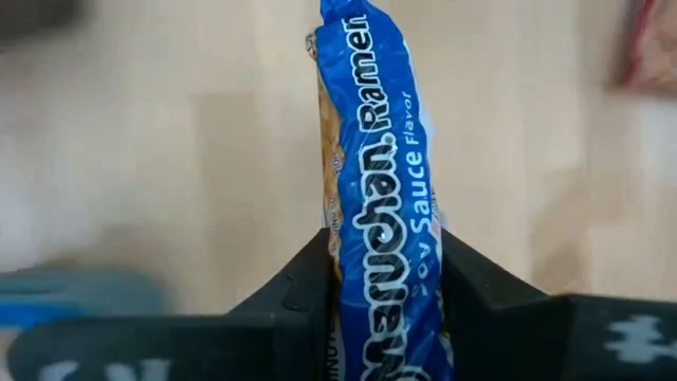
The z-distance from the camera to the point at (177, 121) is 0.22 meters.
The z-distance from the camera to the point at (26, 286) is 0.18 meters.
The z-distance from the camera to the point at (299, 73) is 0.23 meters.
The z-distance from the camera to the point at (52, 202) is 0.21 meters.
